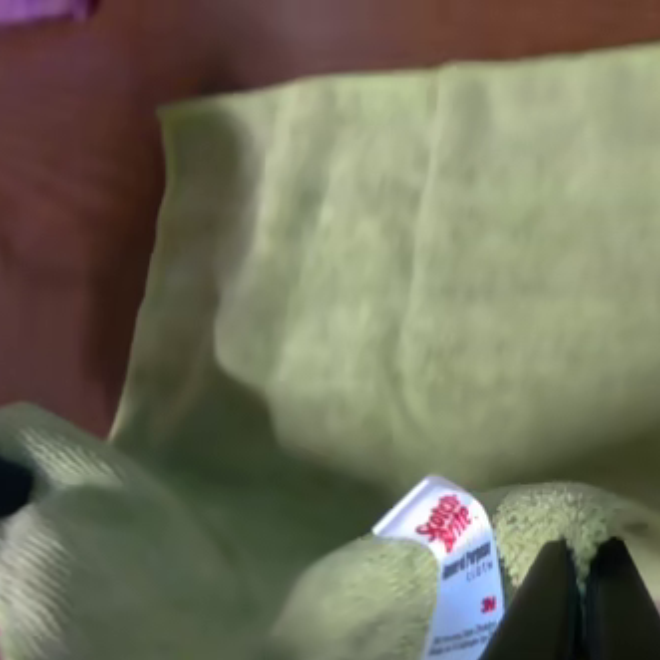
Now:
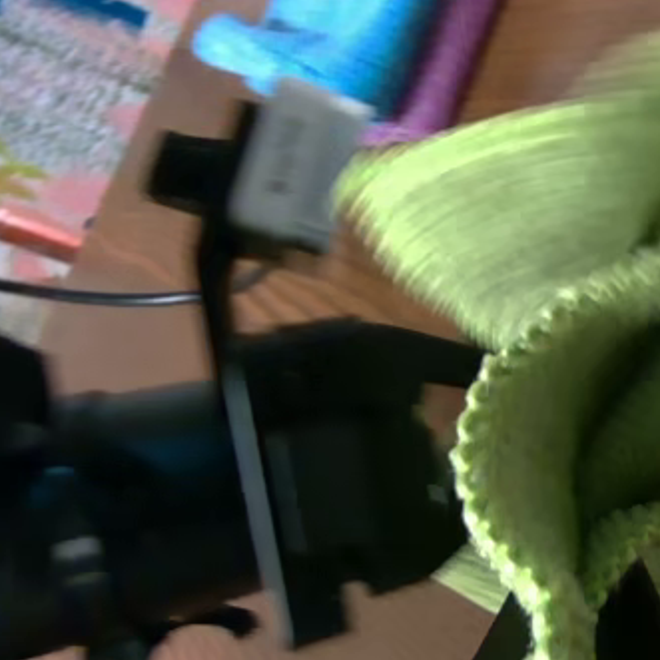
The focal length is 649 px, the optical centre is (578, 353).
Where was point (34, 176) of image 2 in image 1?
out of view
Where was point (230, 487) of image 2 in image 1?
out of view
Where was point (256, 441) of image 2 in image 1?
out of view
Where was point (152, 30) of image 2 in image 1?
out of view
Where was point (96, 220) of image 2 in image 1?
out of view
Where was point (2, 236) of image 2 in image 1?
out of view
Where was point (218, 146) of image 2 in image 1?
out of view
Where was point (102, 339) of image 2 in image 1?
out of view
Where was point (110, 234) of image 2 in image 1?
out of view
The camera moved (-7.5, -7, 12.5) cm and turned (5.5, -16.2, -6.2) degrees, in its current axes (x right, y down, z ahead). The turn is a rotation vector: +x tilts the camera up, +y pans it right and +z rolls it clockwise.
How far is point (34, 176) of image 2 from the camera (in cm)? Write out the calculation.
In image 1: out of view, so can't triangulate
Estimated depth ≈ 81.8 cm
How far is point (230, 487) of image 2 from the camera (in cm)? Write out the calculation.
In image 1: out of view, so can't triangulate
Estimated depth ≈ 13.5 cm
